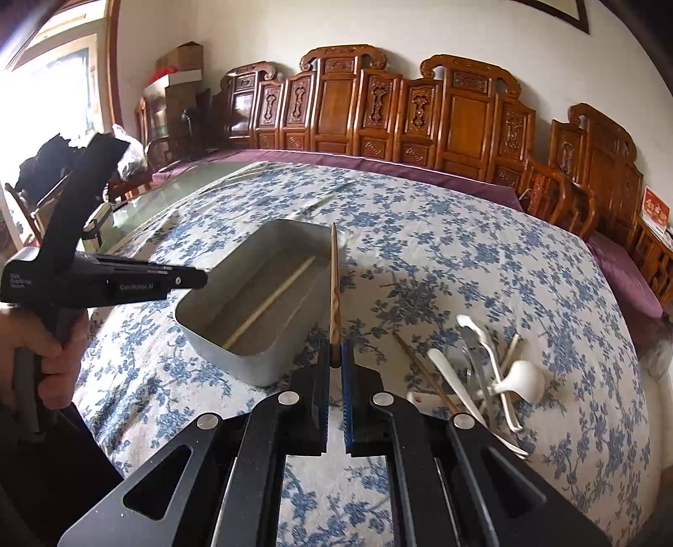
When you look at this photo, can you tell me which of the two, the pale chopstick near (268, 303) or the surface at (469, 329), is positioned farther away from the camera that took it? pale chopstick near (268, 303)
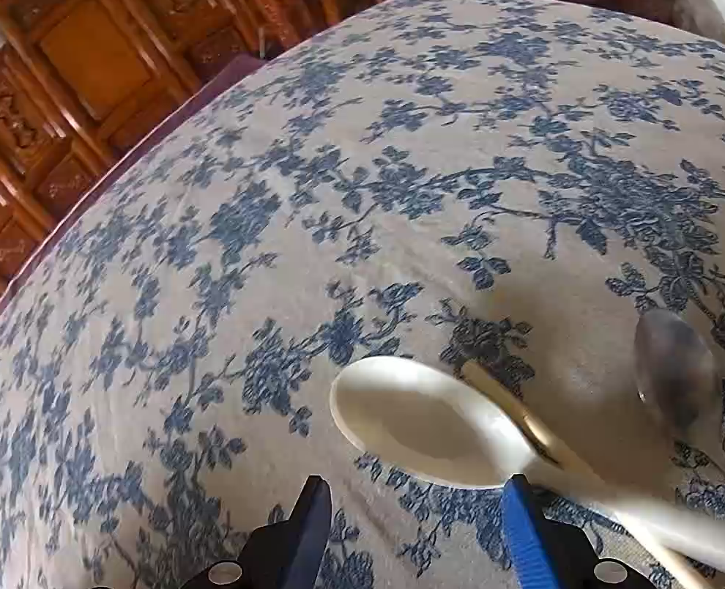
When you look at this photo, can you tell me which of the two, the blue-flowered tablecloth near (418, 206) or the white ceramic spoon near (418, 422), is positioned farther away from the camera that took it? blue-flowered tablecloth
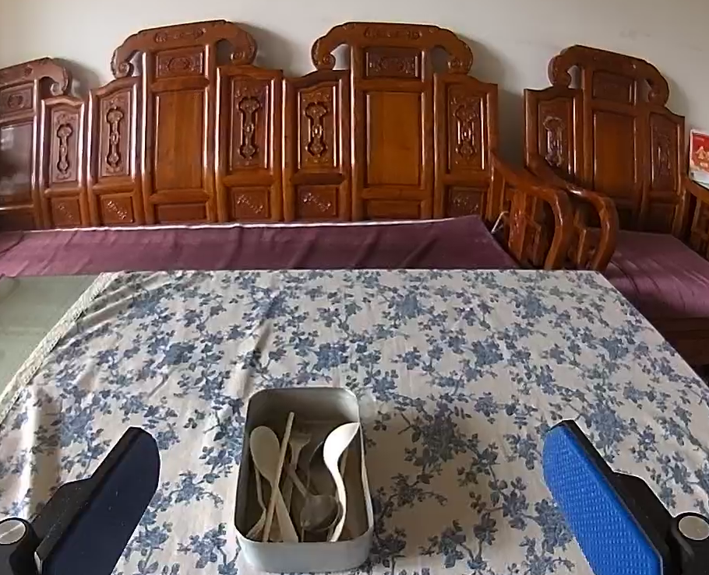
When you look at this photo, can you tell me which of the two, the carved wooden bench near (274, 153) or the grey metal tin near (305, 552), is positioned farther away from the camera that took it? carved wooden bench
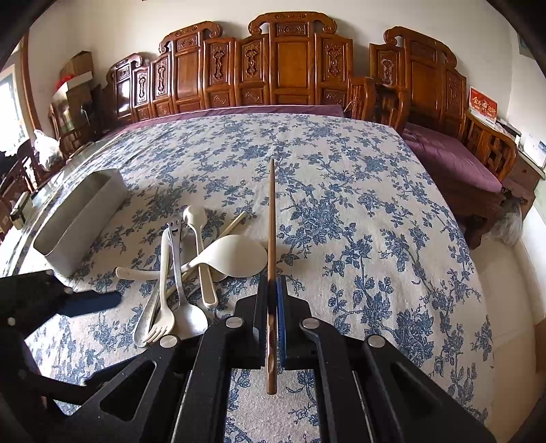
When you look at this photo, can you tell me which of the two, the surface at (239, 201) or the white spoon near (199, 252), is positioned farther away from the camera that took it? surface at (239, 201)
